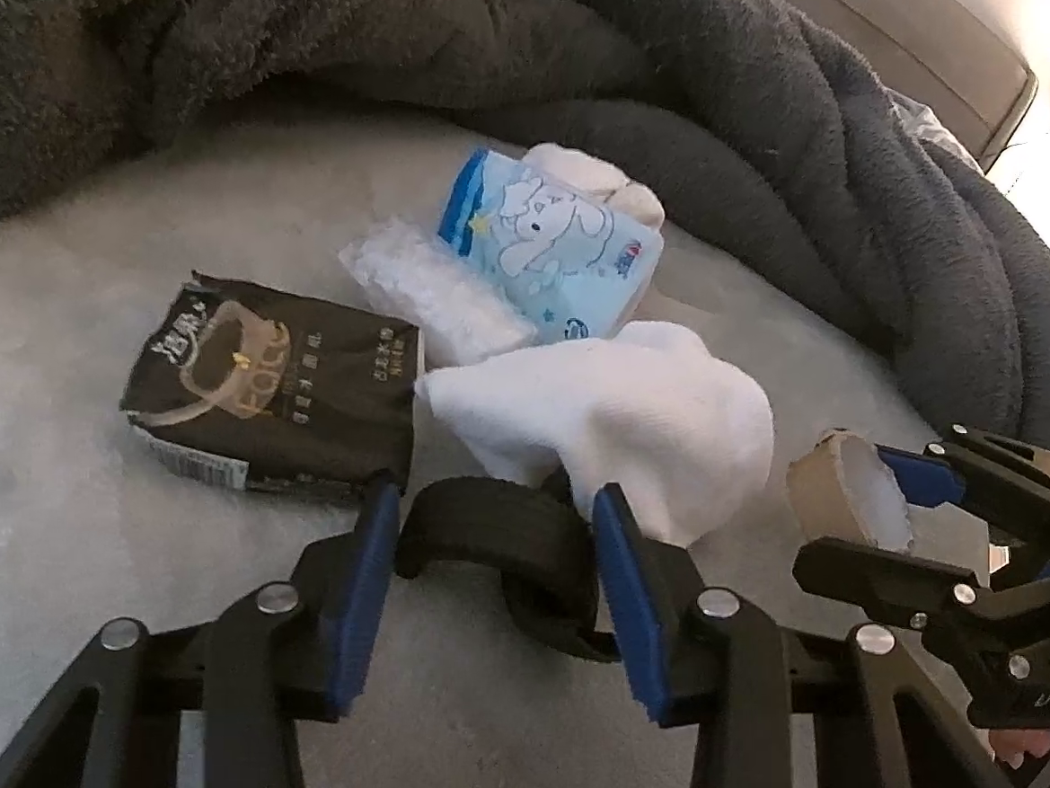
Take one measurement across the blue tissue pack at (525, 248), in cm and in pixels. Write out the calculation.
True span ≈ 7.4 cm
Endpoints: (446, 209), (634, 304)
Apparent span = √((634 - 446)² + (304 - 209)²) = 211 px
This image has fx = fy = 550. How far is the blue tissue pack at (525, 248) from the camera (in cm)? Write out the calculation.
Depth = focal length · true span / apparent span = 550 · 7.4 / 211 = 19.3 cm
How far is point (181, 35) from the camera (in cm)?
13.9
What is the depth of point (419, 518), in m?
0.116
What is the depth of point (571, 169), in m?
0.205
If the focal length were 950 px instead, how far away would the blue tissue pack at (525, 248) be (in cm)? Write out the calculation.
Depth = focal length · true span / apparent span = 950 · 7.4 / 211 = 33.3 cm
